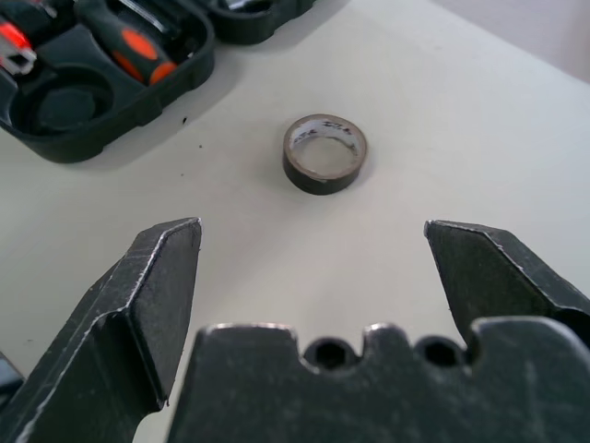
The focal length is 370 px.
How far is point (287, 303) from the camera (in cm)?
18.1
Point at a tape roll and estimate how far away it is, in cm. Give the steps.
Location: (318, 125)
Edge pixels: (283, 154), (366, 154)
Size in the image = 366 − 283 = 83 px
Physical size ≈ 4.8 cm
Depth = focal length × physical size ÷ size in the image = 370 × 4.8 ÷ 83 = 21.4 cm
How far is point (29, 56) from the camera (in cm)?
23.0
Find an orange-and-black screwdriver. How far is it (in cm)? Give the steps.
Location: (134, 50)
Edge pixels: (109, 53), (132, 27)
Size in the image = √((132 − 109)² + (53 − 27)²) = 35 px
Physical size ≈ 2.3 cm
Depth = focal length × physical size ÷ size in the image = 370 × 2.3 ÷ 35 = 24.3 cm
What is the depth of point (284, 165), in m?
0.22
